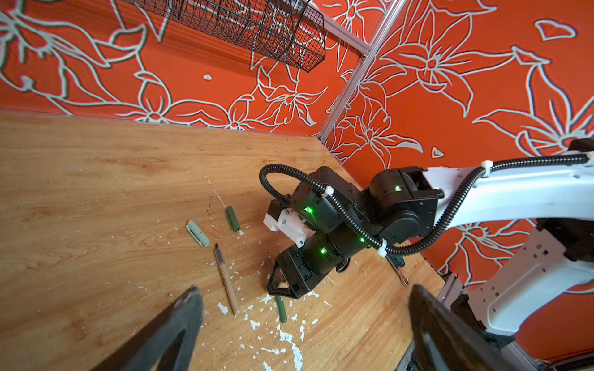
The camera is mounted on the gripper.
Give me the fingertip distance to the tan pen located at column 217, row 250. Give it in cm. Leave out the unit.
34.1

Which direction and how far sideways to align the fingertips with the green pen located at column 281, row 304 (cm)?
3.3 to the left

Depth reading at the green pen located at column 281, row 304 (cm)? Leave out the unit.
37.0

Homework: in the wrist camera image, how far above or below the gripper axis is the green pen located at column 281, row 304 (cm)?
26.6 down

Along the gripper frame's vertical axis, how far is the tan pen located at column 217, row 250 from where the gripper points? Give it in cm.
19.8 down

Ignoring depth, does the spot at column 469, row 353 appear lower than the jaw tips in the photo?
yes

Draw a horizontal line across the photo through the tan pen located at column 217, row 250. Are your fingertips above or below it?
below

